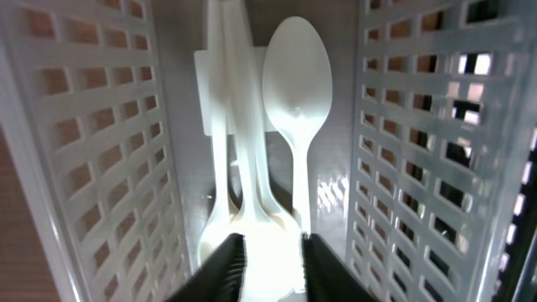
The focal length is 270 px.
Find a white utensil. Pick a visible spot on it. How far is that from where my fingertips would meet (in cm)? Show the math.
Where the fingertips would meet: at (267, 247), depth ≈ 9.5 cm
White utensil: at (297, 75), depth ≈ 14.3 cm
Ahead = object depth - fingertip depth = 14.3 - 9.5 = 4.8 cm
Right of the fingertips ≈ 1.5 cm
Down from the fingertips ≈ -7.4 cm
Total distance = sqrt(ahead^2 + right^2 + down^2) = sqrt(4.8^2 + 1.5^2 + (-7.4)^2) = 8.9 cm
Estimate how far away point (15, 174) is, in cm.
15.2
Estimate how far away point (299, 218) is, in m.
0.175
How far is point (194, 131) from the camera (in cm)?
15.4
